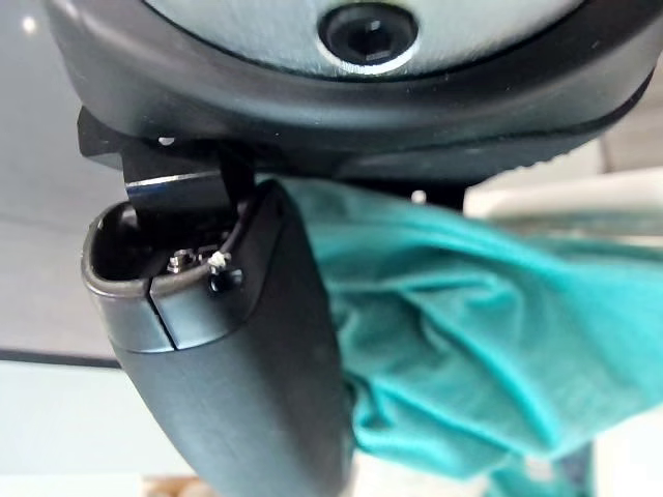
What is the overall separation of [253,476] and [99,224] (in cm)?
6.8

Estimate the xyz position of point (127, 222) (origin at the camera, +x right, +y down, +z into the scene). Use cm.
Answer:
(-4.3, -0.6, 6.4)

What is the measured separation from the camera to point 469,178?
0.07 metres

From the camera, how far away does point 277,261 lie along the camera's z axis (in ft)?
0.21

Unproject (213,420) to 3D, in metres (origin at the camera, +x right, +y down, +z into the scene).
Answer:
(-0.026, 0.036, 0.067)

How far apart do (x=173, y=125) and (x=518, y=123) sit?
0.06 meters

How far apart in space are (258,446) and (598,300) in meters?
0.13

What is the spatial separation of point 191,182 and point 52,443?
316 millimetres

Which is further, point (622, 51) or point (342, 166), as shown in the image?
point (342, 166)

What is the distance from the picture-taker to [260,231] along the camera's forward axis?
2.37 inches

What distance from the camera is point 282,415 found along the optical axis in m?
0.07

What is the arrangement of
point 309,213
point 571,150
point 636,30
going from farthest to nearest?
1. point 309,213
2. point 571,150
3. point 636,30

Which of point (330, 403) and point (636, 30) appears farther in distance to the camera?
point (330, 403)

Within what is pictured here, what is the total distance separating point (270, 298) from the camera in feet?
0.20

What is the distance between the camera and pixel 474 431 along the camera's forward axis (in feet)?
0.37

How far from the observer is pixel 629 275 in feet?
0.37

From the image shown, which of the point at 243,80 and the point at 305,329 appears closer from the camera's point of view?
the point at 243,80

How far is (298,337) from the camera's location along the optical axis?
0.229 feet

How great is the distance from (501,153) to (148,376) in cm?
8.2

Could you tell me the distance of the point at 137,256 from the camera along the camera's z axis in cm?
6.2

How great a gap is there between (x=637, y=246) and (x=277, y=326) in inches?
6.22

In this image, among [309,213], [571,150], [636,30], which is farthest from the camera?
[309,213]

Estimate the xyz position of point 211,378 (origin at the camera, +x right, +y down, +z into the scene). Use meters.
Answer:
(-0.024, 0.024, 0.061)
